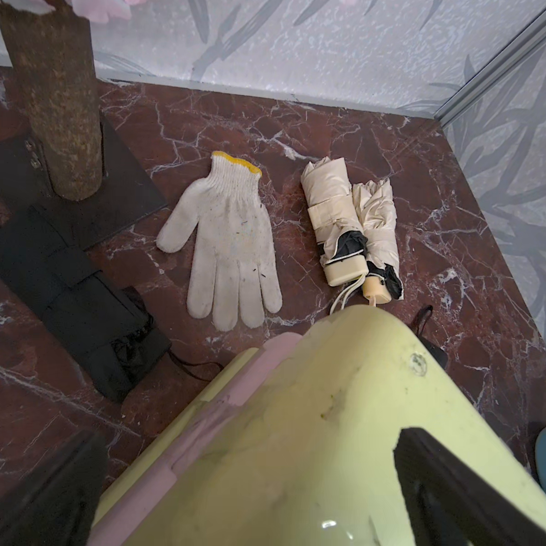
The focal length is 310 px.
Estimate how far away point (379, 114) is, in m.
0.616
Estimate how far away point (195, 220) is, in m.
0.376
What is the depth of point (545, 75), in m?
0.581
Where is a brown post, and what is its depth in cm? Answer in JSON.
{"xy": [47, 40], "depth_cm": 18.1}
